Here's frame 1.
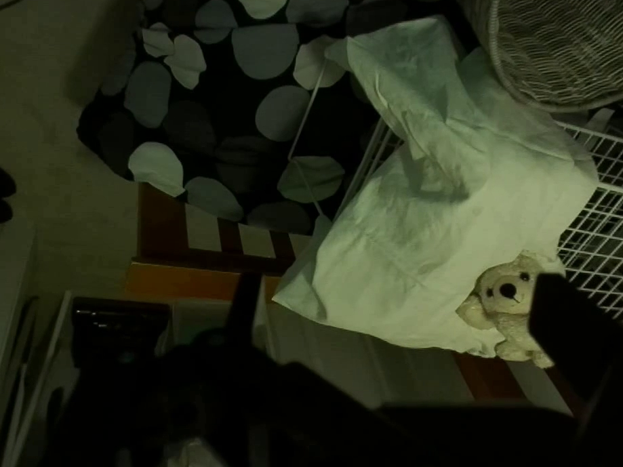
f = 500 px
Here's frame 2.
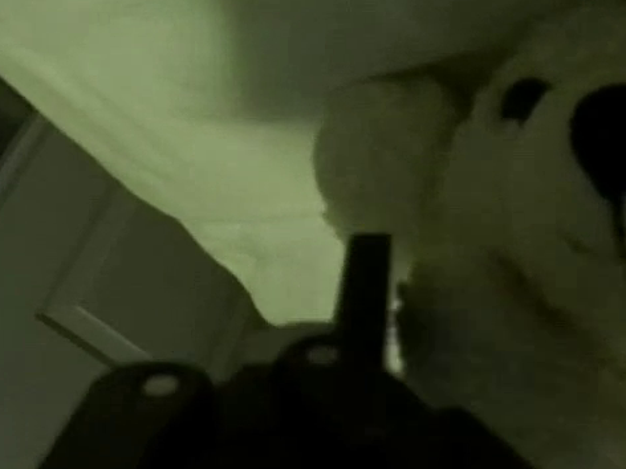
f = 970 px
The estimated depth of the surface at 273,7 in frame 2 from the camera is 16 cm.
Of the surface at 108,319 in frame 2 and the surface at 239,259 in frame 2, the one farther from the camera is the surface at 108,319 in frame 2.
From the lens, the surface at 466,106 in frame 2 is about 17 cm away.
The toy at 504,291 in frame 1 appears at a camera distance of 51 cm.
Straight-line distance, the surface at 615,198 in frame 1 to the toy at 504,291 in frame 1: 17 cm.
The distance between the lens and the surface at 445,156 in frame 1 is 47 cm.
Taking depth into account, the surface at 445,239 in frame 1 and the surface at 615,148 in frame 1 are 49 cm apart.
